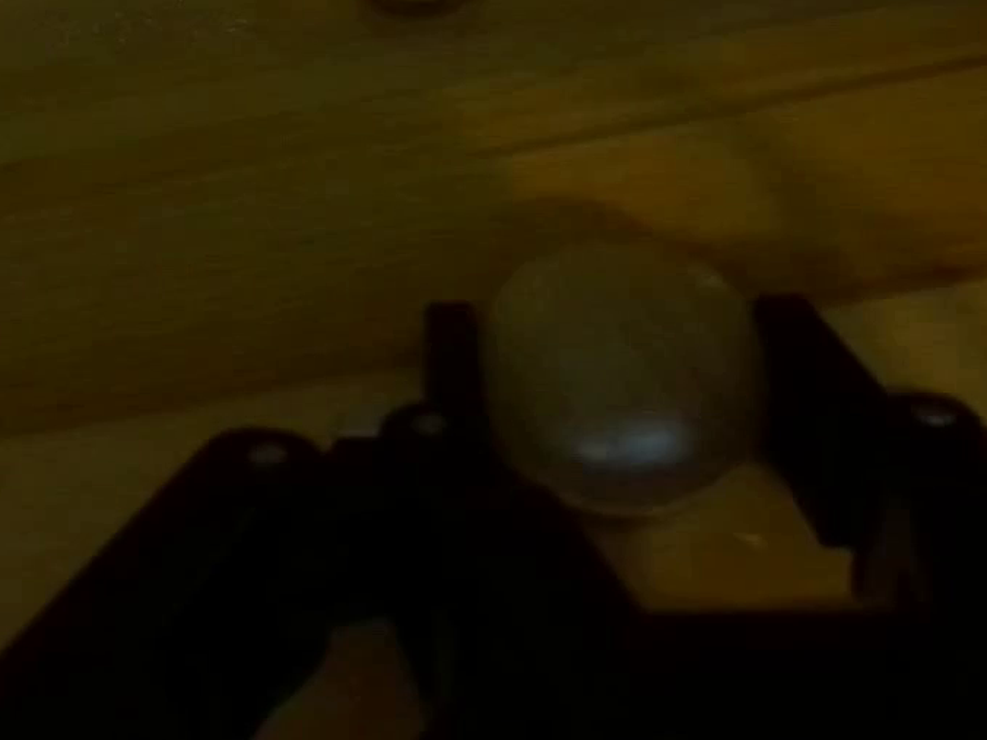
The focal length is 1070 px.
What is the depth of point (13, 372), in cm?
17.9
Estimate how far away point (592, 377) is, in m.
0.15
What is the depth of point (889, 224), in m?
0.19
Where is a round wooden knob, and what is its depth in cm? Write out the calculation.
Pixel: (624, 358)
Opposite edges: (619, 244), (631, 514)
Apparent size = sqrt((631 - 619)^2 + (514 - 244)^2) = 270 px
True size ≈ 4.0 cm
Distance = focal length * true size / apparent size = 1070 * 4.0 / 270 = 15.9 cm
